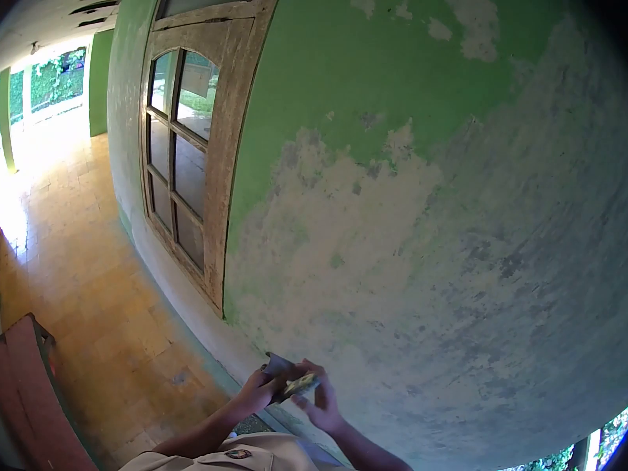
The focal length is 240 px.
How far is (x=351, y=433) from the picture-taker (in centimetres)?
34.6

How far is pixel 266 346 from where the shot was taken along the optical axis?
2.599ft

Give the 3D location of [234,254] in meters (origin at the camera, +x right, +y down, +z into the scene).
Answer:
(-0.226, 0.052, 0.662)

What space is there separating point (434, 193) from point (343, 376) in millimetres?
550

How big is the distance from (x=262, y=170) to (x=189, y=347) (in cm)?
167.2

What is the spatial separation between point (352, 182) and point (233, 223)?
369mm

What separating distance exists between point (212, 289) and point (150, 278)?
1444mm

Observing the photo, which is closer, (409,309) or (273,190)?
(409,309)

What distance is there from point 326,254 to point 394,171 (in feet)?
0.68

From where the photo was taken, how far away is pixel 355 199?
1.217ft

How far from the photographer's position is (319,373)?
15.15 inches

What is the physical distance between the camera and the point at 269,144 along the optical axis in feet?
1.41

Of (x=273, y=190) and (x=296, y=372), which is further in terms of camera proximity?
(x=273, y=190)

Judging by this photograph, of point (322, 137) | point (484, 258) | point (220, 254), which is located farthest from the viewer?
point (220, 254)

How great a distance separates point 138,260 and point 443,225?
2.52 m

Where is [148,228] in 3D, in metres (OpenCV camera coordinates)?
(-1.027, -0.059, 1.249)

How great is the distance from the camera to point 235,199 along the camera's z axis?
56.1cm

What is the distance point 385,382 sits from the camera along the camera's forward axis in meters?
0.50

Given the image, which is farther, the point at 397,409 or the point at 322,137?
the point at 397,409

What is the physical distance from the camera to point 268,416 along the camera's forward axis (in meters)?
1.31

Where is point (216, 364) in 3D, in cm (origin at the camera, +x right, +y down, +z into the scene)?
(-71.4, 94.6, 148.3)

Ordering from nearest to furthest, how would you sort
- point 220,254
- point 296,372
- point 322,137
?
point 322,137
point 296,372
point 220,254

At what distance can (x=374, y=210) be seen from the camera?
359 mm
